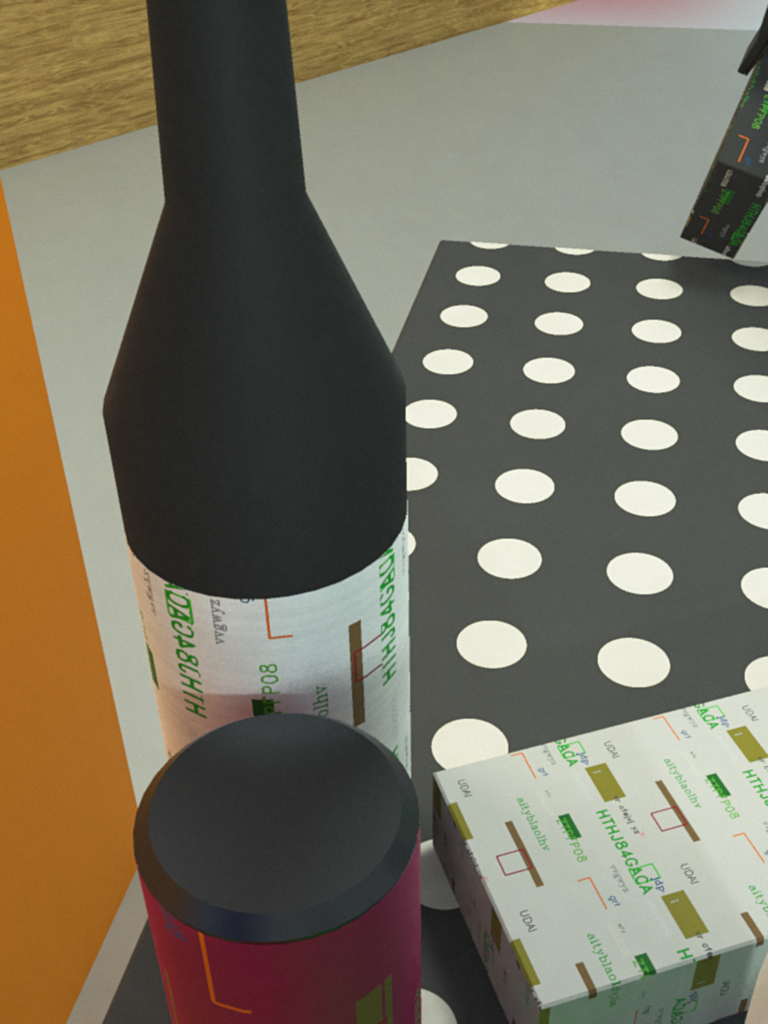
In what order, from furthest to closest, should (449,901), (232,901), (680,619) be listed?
(680,619), (449,901), (232,901)

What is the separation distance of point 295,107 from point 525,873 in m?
0.229

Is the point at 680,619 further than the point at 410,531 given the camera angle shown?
No

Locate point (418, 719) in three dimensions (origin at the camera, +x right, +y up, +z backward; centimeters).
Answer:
(1.3, -8.0, -46.4)

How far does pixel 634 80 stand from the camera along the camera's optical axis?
360.0cm

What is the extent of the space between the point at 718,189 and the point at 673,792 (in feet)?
1.482

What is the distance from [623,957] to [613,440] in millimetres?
331

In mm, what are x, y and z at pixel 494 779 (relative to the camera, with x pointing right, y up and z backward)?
(36, -87, -389)

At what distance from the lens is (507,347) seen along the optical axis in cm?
70.3

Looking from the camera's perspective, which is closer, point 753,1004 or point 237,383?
point 753,1004

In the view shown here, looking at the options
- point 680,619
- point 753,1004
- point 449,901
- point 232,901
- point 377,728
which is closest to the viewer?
point 753,1004

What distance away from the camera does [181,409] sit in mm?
270

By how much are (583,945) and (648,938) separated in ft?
0.062

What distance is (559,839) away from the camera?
369 millimetres

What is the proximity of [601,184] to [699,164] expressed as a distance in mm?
292

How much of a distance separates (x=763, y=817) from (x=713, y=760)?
2.6 centimetres

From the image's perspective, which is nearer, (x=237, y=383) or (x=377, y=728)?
(x=237, y=383)

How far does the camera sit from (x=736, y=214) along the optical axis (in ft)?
2.399

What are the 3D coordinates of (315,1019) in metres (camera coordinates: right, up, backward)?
(-0.015, -0.114, -0.269)

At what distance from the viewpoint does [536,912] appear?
0.349 metres

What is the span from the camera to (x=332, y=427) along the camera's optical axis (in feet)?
0.900

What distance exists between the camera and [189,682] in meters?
0.317

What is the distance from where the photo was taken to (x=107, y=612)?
5.503 ft
